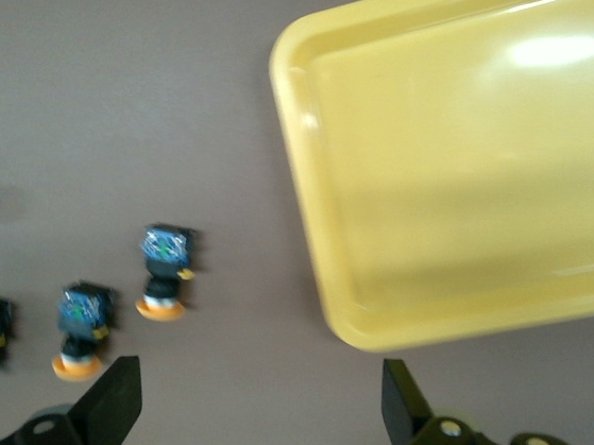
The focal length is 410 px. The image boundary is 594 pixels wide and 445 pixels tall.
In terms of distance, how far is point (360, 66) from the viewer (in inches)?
12.87

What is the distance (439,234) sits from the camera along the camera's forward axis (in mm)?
348

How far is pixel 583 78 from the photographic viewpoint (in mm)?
317

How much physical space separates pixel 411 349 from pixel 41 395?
0.367 meters

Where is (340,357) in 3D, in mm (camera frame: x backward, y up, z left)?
(-376, -123, -40)

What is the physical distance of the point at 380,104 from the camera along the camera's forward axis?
0.331 m

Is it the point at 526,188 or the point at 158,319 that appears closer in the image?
the point at 526,188

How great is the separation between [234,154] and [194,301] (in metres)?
0.139

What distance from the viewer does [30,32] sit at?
342 mm

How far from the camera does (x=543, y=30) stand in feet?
1.024

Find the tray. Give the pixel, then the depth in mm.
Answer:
(461, 173), 337 mm

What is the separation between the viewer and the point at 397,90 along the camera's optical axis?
0.328m

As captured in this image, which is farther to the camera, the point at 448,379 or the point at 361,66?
the point at 448,379

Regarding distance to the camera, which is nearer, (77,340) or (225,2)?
(225,2)

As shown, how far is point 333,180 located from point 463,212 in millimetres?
112

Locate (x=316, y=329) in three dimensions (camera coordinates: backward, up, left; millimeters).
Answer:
(-373, -97, -17)

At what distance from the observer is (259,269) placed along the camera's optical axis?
367 millimetres

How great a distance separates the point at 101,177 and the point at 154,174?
0.162 ft
